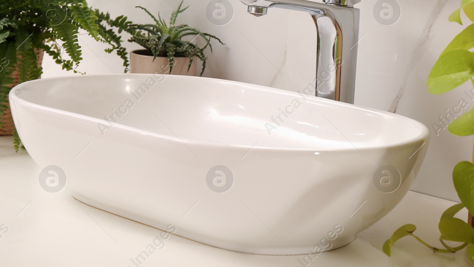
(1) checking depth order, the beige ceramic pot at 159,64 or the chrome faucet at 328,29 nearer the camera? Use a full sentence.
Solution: Of the beige ceramic pot at 159,64 and the chrome faucet at 328,29, the one in front from the camera's view is the chrome faucet.
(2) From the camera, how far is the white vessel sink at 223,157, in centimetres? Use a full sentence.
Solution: The white vessel sink at 223,157 is at a depth of 92.2 cm.
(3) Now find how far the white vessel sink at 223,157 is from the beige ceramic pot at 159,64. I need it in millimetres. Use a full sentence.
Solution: From the beige ceramic pot at 159,64 to the white vessel sink at 223,157 it is 527 mm.
